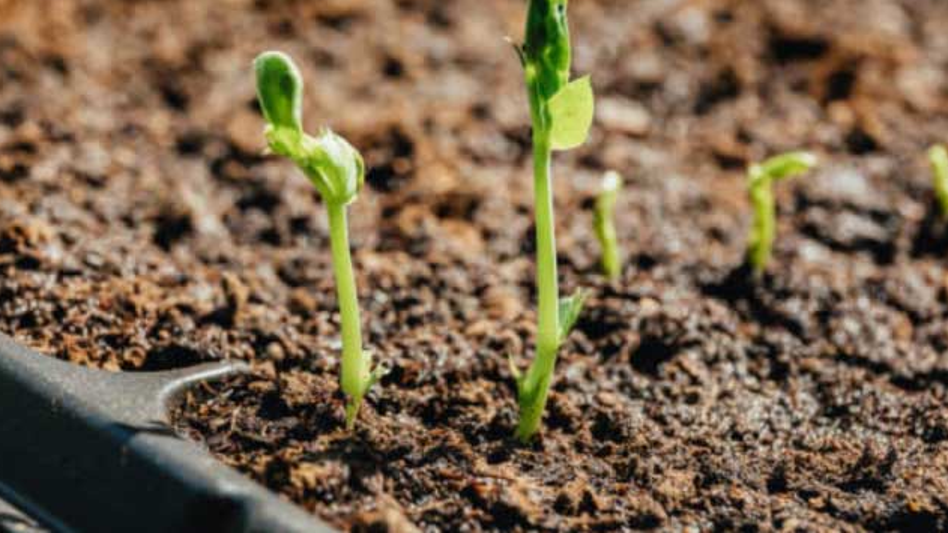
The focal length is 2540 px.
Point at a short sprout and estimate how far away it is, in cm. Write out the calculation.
Location: (335, 195)
Edges: (281, 54), (353, 424)
Span in pixels = √((353 − 281)² + (424 − 54)²) = 377 px
Actual span ≈ 4.3 cm
Distance = focal length × actual span / span in pixels = 2540 × 4.3 / 377 = 29.0 cm
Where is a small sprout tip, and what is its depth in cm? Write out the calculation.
Location: (769, 203)
Edges: (751, 275), (784, 153)
Span in pixels = √((784 − 751)² + (275 − 153)²) = 126 px
Actual span ≈ 1.7 cm
Distance = focal length × actual span / span in pixels = 2540 × 1.7 / 126 = 34.3 cm
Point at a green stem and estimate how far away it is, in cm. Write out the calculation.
Location: (544, 298)
Edges: (529, 439), (538, 129)
Span in pixels = √((538 − 529)² + (439 − 129)²) = 310 px
Actual span ≈ 3.6 cm
Distance = focal length × actual span / span in pixels = 2540 × 3.6 / 310 = 29.5 cm
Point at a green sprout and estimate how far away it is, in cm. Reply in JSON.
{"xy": [550, 135], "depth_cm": 29.1}
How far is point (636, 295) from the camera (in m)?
0.34
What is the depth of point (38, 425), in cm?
29.6
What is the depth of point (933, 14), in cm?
45.0
